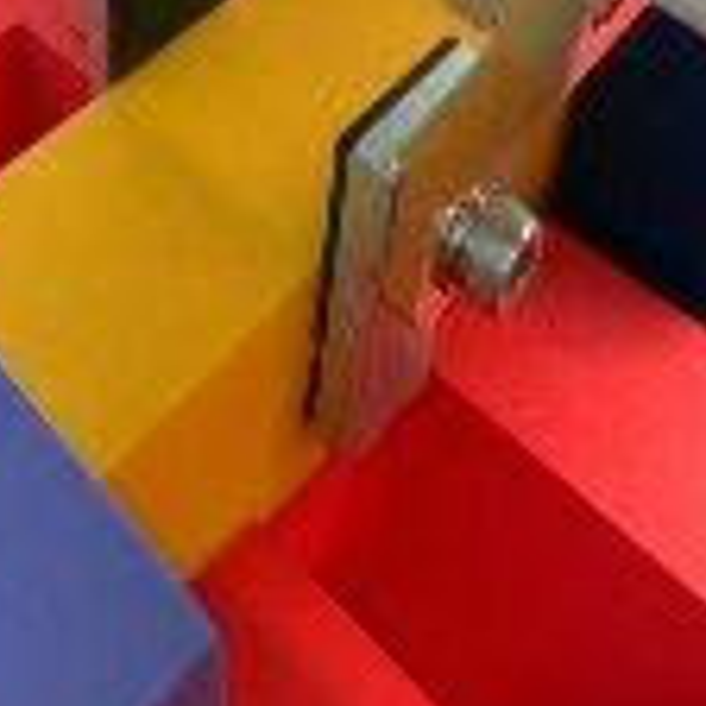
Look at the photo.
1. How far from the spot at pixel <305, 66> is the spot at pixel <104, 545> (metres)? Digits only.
0.083
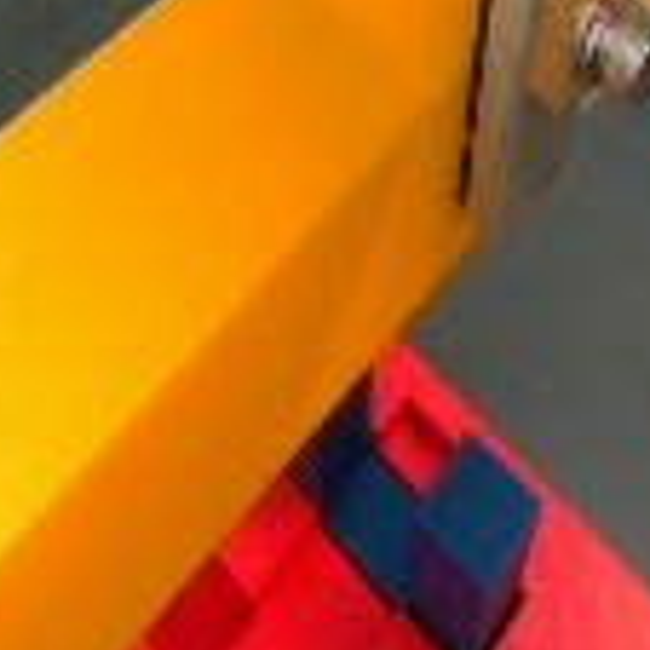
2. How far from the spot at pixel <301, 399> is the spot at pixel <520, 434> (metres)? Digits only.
0.281
